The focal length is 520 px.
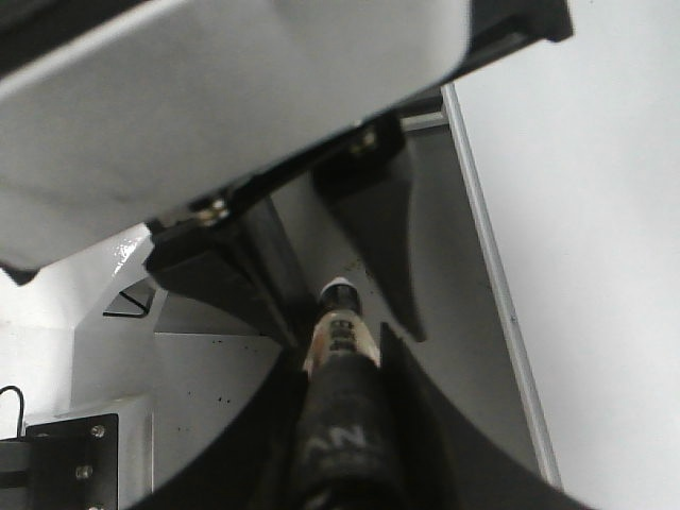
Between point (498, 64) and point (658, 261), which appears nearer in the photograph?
point (658, 261)

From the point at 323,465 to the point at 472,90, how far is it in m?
0.506

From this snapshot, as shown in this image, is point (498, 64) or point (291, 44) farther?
point (498, 64)

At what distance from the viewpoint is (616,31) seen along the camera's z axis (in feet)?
1.248

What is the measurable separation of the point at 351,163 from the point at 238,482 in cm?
8.2

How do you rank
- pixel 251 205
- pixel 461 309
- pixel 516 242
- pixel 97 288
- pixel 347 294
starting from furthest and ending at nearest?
pixel 461 309, pixel 97 288, pixel 516 242, pixel 347 294, pixel 251 205

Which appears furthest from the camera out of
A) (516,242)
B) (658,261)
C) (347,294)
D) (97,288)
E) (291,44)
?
(97,288)

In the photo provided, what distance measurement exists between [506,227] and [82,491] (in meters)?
0.385

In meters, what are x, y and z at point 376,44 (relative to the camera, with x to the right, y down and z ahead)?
(0.004, -0.019, 0.052)

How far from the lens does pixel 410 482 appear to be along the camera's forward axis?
66 millimetres

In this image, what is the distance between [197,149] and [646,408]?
387 mm

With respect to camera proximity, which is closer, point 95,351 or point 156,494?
point 156,494

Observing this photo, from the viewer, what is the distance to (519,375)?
43.6 centimetres

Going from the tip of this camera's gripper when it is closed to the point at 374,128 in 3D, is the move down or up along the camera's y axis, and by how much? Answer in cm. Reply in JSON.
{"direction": "up", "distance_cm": 5.9}

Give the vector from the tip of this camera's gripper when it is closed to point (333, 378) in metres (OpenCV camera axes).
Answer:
(-0.004, -0.007, -0.022)

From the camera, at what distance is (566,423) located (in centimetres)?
40.2

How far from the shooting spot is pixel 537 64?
44.6cm

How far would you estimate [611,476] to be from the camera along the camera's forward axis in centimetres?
36.8

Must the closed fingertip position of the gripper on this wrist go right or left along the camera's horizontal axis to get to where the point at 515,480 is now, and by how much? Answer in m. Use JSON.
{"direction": "right", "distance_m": 0.019}

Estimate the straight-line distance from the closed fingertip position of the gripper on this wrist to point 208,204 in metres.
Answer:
0.055

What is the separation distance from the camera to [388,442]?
75 millimetres

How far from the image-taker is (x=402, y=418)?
82mm

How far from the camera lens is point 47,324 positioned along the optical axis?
19.42 inches

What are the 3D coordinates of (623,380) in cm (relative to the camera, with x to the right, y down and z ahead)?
(19.8, 9.6, 36.6)

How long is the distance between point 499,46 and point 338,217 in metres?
0.058

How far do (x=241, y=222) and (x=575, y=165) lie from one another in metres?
0.353

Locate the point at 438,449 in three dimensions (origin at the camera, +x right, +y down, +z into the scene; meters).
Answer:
(0.014, 0.028, 0.071)
